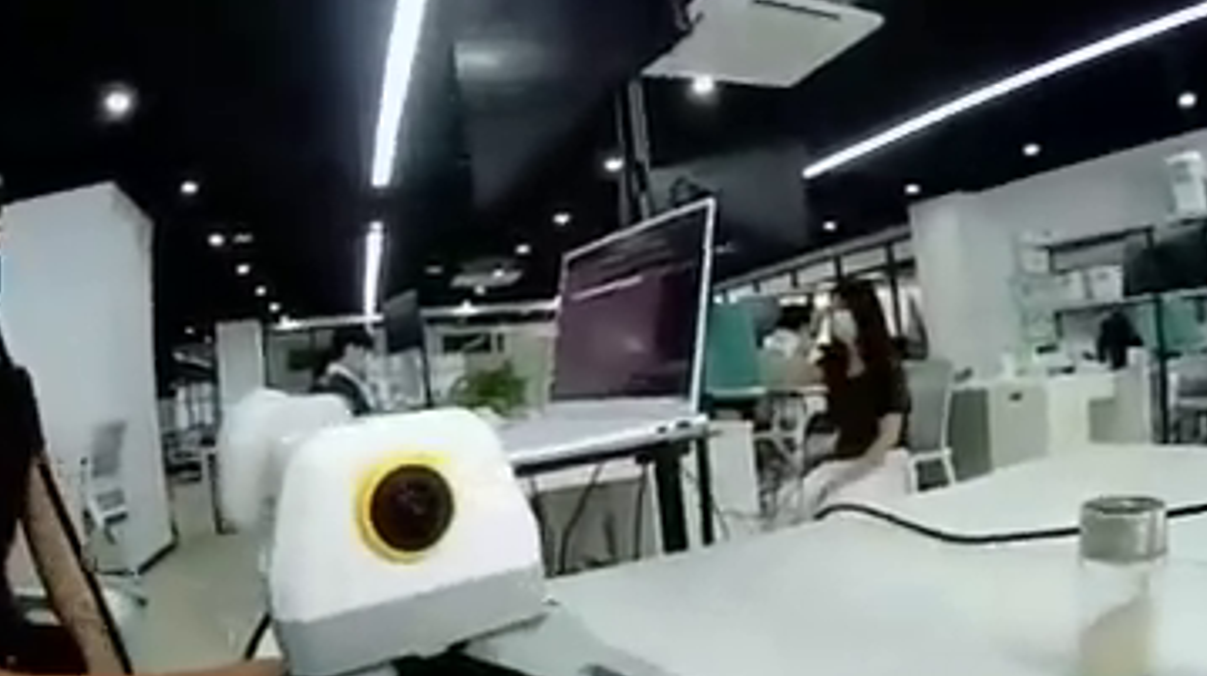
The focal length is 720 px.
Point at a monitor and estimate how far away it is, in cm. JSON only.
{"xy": [640, 284], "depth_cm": 86.6}
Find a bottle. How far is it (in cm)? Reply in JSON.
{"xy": [1124, 526], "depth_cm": 27.0}
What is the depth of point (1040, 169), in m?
5.106
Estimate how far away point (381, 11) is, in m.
2.908
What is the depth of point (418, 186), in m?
5.271
